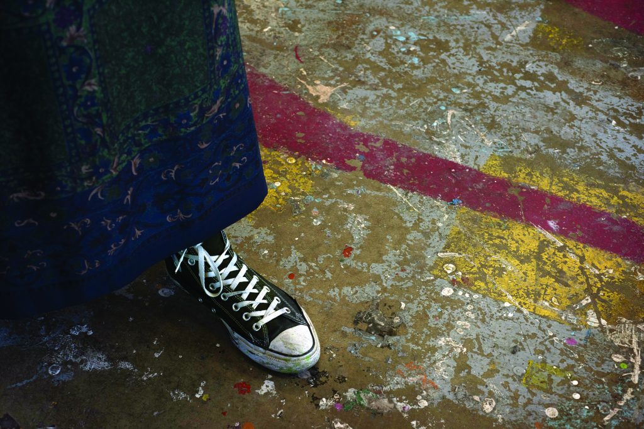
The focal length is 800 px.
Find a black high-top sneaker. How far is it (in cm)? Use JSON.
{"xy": [248, 305], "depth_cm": 106.6}
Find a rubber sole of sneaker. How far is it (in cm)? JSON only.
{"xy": [270, 355], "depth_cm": 104.9}
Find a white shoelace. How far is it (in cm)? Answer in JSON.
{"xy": [232, 283], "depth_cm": 107.4}
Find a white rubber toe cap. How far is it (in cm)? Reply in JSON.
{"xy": [293, 342], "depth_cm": 104.3}
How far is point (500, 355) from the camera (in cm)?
109.2
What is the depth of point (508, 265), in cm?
121.0
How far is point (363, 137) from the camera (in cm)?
140.6
